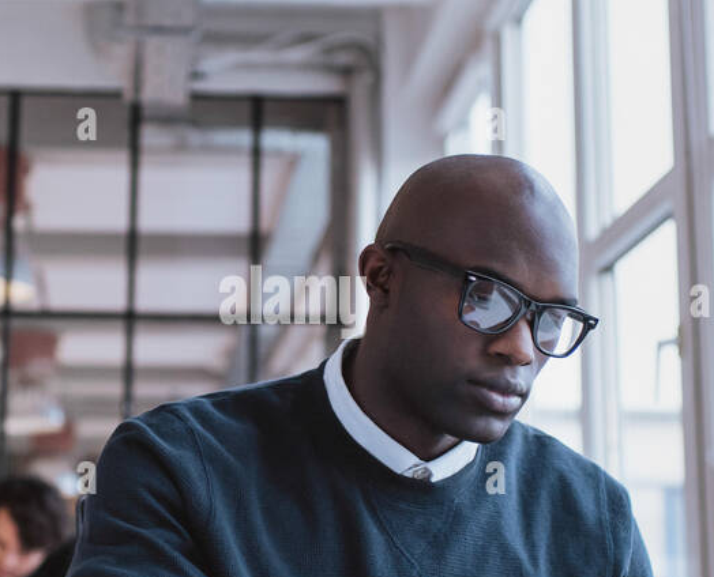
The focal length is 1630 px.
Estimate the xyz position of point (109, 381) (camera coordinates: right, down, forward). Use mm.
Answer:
(-1143, 431, 7460)

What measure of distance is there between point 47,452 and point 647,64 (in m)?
3.76

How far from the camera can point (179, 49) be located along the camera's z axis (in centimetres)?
660

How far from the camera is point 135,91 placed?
7.23m

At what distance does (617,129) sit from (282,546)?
11.7 feet

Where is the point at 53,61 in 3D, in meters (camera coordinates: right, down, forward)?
(-1.41, -1.05, 7.58)

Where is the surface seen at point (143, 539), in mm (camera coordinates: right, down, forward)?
(-184, 217, 1389)

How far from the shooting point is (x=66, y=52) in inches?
298

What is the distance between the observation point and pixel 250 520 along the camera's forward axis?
1487 mm

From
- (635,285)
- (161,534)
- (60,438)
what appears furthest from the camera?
(60,438)

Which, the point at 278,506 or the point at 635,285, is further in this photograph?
the point at 635,285

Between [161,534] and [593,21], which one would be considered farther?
[593,21]

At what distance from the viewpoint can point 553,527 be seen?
1.64m

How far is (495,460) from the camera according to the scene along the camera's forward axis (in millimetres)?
1658

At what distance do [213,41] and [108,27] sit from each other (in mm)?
564

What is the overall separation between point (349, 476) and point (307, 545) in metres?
0.09

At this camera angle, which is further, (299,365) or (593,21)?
(299,365)

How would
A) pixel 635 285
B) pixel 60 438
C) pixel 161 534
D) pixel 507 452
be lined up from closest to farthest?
pixel 161 534 < pixel 507 452 < pixel 635 285 < pixel 60 438

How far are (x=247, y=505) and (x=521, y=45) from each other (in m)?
4.64

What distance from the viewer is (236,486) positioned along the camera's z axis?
4.91 ft

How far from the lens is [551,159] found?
560 cm

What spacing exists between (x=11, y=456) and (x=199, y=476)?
19.7ft

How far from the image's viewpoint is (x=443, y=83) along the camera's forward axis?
698 cm
